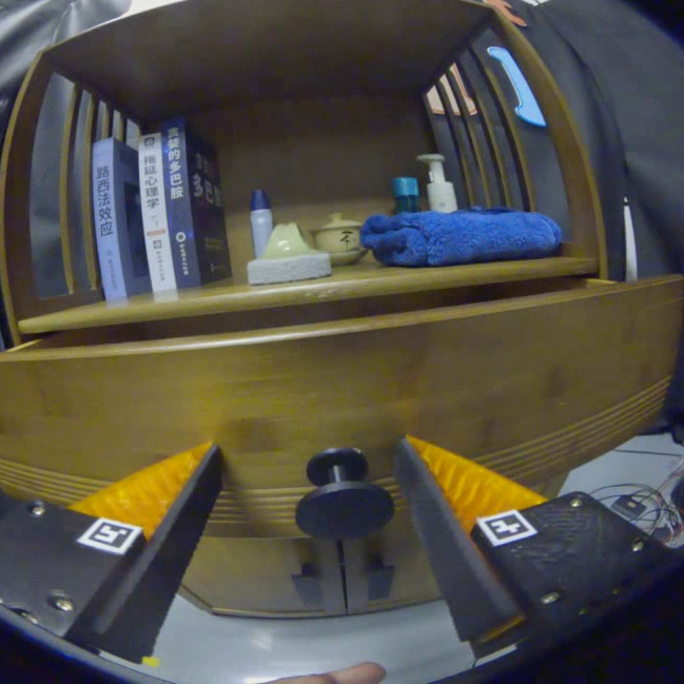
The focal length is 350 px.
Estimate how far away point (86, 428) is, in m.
0.148
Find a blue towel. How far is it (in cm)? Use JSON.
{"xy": [414, 239], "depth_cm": 27.8}
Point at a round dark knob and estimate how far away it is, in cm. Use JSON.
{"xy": [345, 508], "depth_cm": 11.8}
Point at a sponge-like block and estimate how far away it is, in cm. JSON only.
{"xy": [307, 266], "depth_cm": 27.9}
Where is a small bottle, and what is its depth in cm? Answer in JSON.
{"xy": [260, 208], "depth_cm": 46.1}
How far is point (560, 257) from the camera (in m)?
0.269
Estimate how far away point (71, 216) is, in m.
0.328
